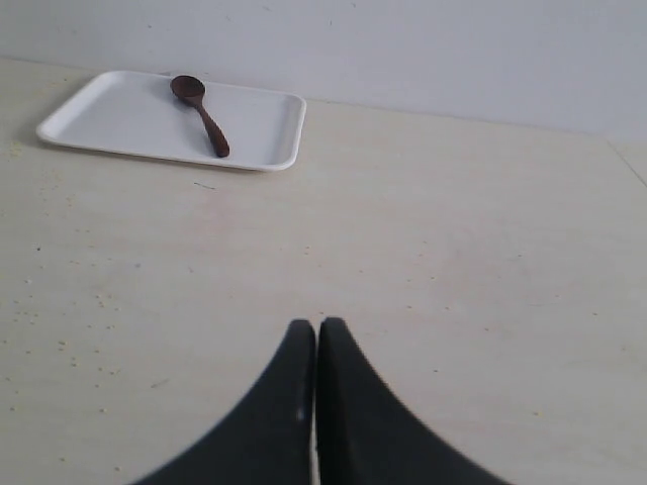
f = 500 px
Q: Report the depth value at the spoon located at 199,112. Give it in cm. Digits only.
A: 57.4
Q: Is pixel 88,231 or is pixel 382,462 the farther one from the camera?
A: pixel 88,231
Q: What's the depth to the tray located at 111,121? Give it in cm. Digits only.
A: 55.1
